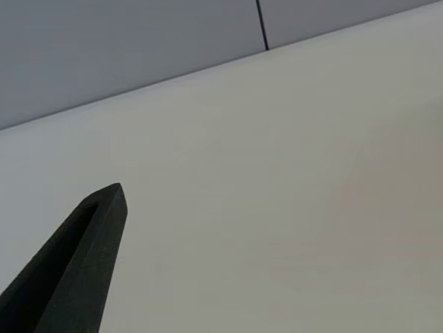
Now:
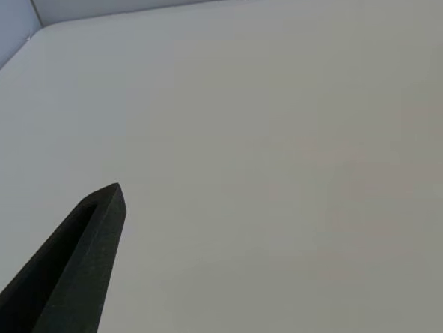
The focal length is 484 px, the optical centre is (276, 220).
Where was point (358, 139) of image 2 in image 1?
[297, 273]
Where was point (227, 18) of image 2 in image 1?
[142, 116]
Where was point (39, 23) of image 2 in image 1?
out of view
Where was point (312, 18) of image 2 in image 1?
[227, 108]
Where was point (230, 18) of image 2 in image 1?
[145, 115]
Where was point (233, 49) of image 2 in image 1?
[156, 162]
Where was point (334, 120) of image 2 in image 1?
[271, 250]
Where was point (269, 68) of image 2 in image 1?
[196, 186]
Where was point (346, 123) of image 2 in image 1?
[283, 253]
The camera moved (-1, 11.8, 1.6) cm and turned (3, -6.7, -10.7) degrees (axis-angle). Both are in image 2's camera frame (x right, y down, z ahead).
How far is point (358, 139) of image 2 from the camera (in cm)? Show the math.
Match in image 1: (297, 273)
Lens distortion: small
With the camera's turn undone = (297, 273) rotated by (-3, 6.7, 10.7) degrees = (341, 308)
Parallax in y = 308 - 139 = 169 px
Pixels from centre = 308 - 220 = 88 px
Depth = (focal length × move down - pixels from centre × move ahead) / parallax = (484 × 11.8 - 88 × 1.6) / 169 = (5711.2 - 140.8) / 169 = 5570.4 / 169 = 33.0 cm
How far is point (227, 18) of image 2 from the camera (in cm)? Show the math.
Match in image 1: (142, 116)
Lens distortion: small
With the camera's turn undone = (142, 116) rotated by (-3, 6.7, 10.7) degrees = (220, 127)
Parallax in y = 127 - 18 = 109 px
Pixels from centre = 127 - 220 = -93 px
Depth = (focal length × move down - pixels from centre × move ahead) / parallax = (484 × 11.8 - (-93) × 1.6) / 109 = (5711.2 - (-148.8)) / 109 = 5860 / 109 = 53.8 cm
